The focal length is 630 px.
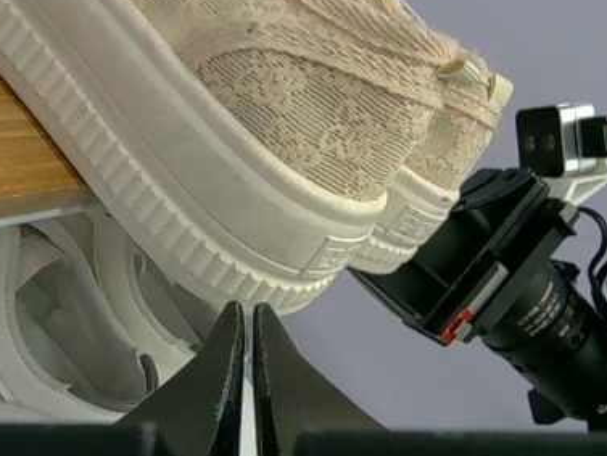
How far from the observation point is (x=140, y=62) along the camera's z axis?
16.8 centimetres

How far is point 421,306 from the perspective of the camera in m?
0.335

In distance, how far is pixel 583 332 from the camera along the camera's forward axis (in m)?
0.361

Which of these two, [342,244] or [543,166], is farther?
[543,166]

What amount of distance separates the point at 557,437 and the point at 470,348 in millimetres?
792

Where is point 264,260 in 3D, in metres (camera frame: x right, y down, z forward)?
(-0.011, 0.009, 0.175)

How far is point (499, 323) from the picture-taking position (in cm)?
34.7

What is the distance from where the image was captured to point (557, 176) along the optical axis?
364mm

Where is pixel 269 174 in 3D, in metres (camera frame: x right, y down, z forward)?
(-0.009, -0.014, 0.167)

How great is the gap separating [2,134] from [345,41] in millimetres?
94

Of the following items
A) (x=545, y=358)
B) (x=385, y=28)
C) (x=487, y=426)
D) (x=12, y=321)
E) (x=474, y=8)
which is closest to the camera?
(x=385, y=28)

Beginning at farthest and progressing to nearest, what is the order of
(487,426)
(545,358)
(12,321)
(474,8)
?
(487,426) → (474,8) → (545,358) → (12,321)

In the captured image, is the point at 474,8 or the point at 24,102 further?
the point at 474,8

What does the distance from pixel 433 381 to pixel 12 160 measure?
28.81 inches

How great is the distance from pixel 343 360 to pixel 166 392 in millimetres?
797

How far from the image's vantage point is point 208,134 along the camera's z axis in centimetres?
16.7

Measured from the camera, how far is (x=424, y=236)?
258 mm

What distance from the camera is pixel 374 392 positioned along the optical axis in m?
0.854

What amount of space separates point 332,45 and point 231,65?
0.027 m

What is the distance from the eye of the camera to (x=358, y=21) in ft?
0.552

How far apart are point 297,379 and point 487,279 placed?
0.249 m

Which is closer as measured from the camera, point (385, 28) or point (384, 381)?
point (385, 28)

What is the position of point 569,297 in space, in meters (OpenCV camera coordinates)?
(0.146, 0.038, 0.357)
